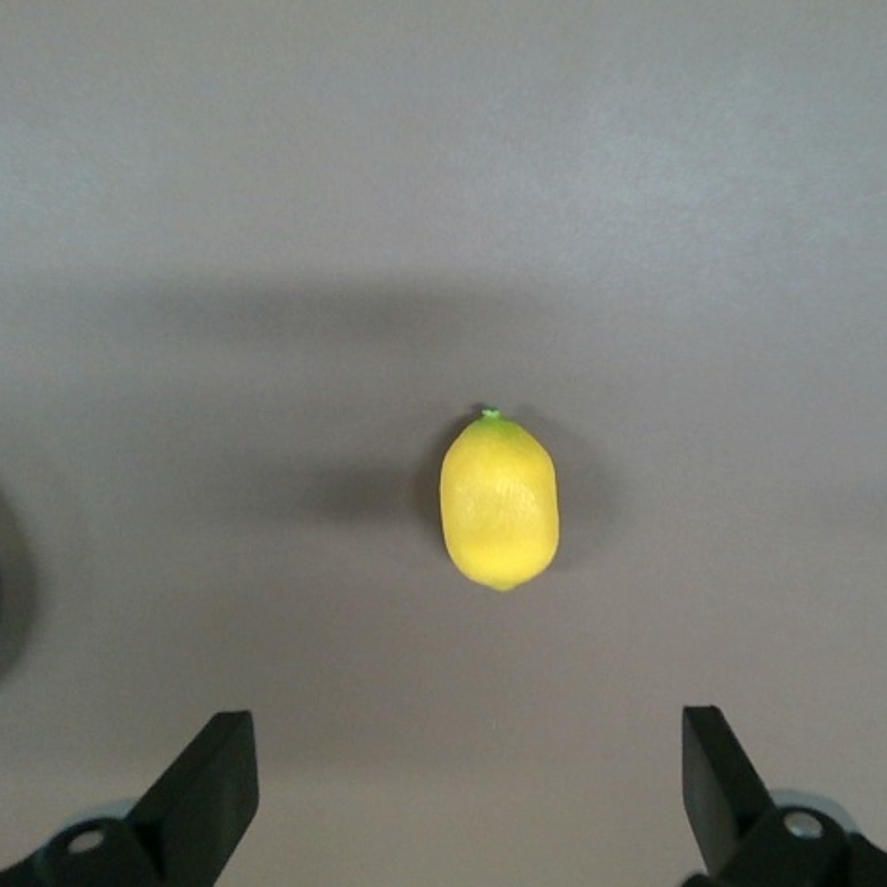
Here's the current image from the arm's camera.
- Give the true size of the lemon along its longest axis.
- 3.5 in
- Tell me the width of the lemon in the real world.
- 2.2 in
- Depth estimate for the lemon, please.
- 13.6 in
